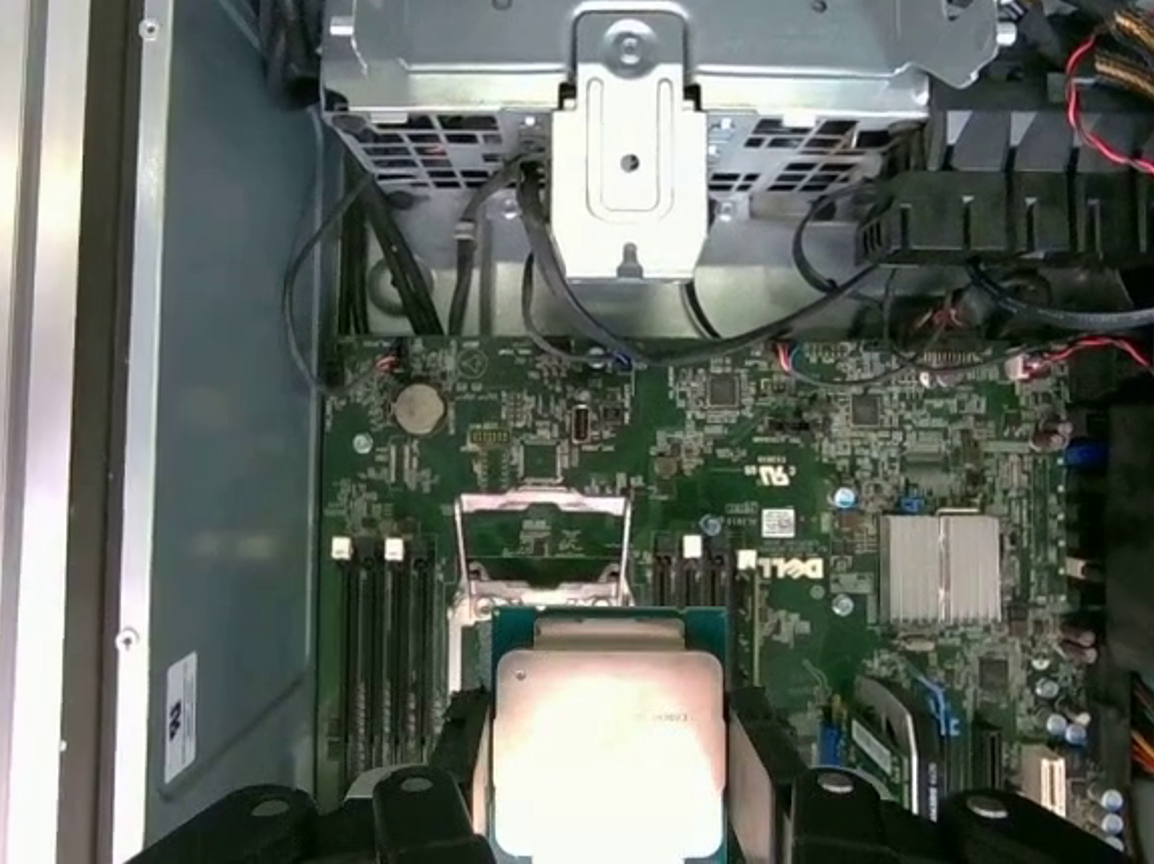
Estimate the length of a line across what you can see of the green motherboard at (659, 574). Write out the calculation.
Real size: about 30.0 cm
Edges: (321, 570), (1064, 580)
Apparent size = sqrt((1064 - 321)^2 + (580 - 570)^2) = 743 px
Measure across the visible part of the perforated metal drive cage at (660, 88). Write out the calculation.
Real size: about 18.9 cm
Edges: (325, 88), (927, 88)
Apparent size = 927 - 325 = 602 px
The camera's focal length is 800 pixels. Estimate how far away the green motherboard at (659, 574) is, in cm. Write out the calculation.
Distance from the camera = focal length * real size / apparent size = 800 * 30.0 / 743 = 32.3 cm
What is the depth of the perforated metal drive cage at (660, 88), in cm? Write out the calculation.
Distance from the camera = focal length * real size / apparent size = 800 * 18.9 / 602 = 25.1 cm
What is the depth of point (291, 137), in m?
0.29
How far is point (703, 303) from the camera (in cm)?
34.0
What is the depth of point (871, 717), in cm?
28.3
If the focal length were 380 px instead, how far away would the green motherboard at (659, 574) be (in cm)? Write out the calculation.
Distance from the camera = focal length * real size / apparent size = 380 * 30.0 / 743 = 15.3 cm
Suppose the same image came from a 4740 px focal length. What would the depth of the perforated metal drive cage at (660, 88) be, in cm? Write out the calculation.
Distance from the camera = focal length * real size / apparent size = 4740 * 18.9 / 602 = 148.8 cm
